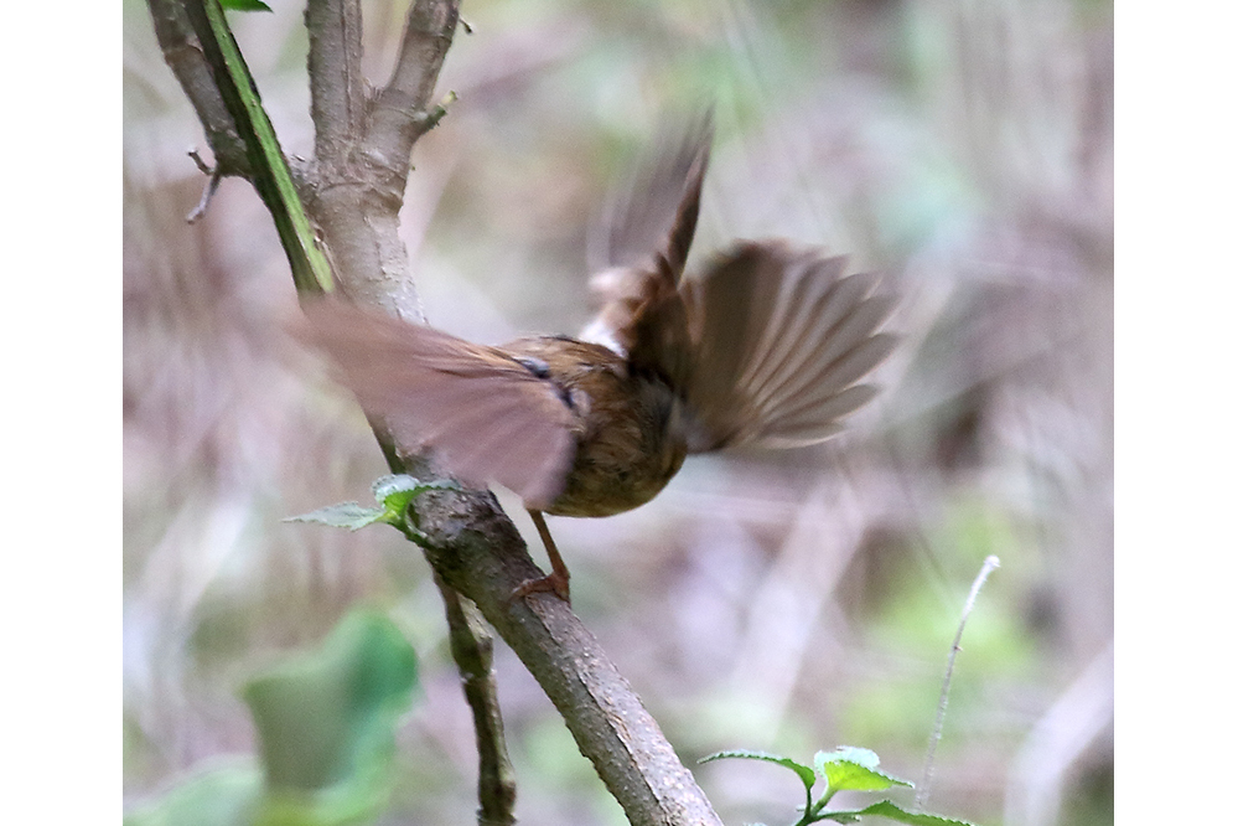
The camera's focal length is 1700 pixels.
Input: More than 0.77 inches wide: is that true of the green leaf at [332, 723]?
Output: Yes
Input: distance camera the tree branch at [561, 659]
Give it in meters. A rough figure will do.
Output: 0.38 meters
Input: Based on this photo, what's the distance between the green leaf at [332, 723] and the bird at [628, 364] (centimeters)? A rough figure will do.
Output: 14 centimeters
